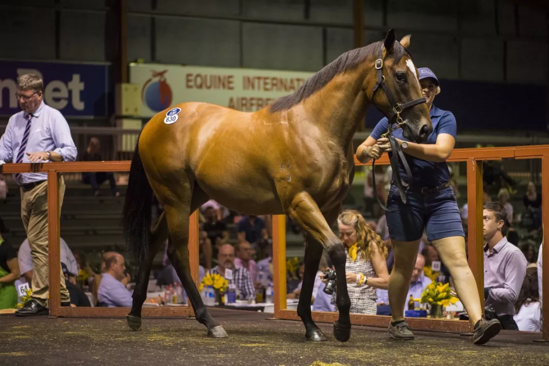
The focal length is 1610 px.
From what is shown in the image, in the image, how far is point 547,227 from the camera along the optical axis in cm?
973

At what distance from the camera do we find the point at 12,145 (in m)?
13.5

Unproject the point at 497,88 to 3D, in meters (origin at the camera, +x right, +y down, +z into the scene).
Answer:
(5.68, -2.41, 40.87)

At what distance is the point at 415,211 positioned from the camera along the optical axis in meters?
9.59

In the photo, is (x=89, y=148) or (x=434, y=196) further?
(x=89, y=148)

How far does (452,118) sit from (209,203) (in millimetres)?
17102

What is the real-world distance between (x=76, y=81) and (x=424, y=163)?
2263cm

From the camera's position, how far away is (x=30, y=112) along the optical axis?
517 inches

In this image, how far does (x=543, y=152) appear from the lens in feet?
31.8

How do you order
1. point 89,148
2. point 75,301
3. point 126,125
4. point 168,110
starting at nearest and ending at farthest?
1. point 168,110
2. point 75,301
3. point 89,148
4. point 126,125

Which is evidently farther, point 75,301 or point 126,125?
point 126,125

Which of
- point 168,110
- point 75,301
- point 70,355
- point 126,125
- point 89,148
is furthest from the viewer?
point 126,125

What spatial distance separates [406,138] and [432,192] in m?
0.46

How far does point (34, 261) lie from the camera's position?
13.1 m

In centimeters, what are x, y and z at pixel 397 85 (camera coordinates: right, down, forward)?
(69, -54, 894)

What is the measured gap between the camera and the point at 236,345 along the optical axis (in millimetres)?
9367

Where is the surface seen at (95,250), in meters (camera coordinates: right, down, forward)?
(-2.61, 0.99, 23.42)

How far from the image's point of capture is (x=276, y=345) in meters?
9.37

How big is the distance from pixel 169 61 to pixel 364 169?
6300mm

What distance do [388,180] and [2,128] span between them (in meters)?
6.35

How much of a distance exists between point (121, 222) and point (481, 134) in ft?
94.5

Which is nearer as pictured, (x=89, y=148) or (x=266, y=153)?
(x=266, y=153)

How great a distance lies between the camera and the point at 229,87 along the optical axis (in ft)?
113
